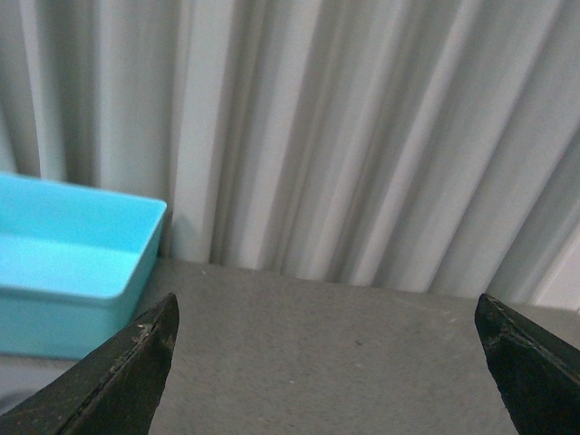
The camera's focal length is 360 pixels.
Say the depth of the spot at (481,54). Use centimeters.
The spot at (481,54) sits about 53.4 centimeters away.
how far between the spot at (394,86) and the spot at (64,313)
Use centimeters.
Best guess: 51.8 centimeters.
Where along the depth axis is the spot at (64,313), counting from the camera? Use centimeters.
It's about 35.6 centimeters away.
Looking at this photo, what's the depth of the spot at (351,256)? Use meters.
Close to 0.674 meters.
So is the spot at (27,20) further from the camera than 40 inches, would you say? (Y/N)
N
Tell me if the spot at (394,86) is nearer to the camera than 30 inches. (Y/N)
Y
